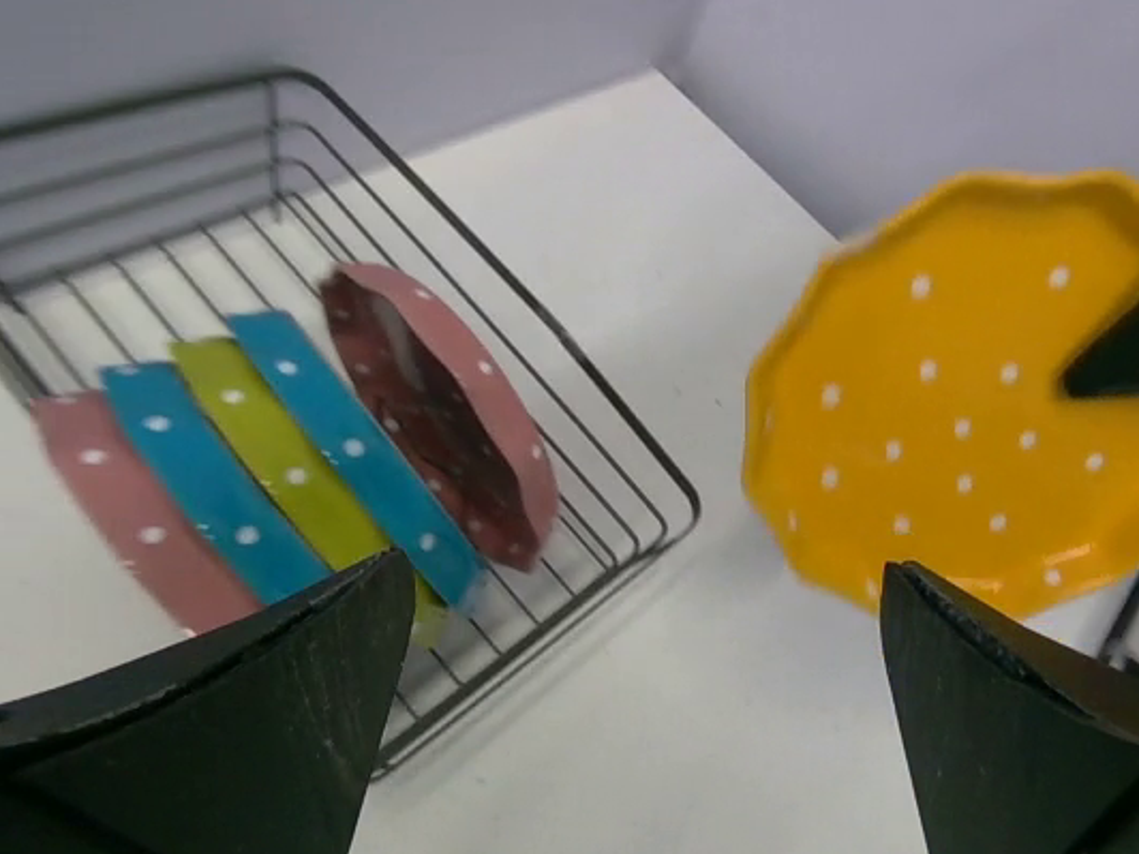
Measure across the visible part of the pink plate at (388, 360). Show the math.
True span ≈ 17.9 cm
Edges: (340, 267), (548, 534)
Span in pixels = √((548 - 340)² + (534 - 267)²) = 338 px
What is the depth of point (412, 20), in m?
0.585
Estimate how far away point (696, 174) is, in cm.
82.1
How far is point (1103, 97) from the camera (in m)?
0.676
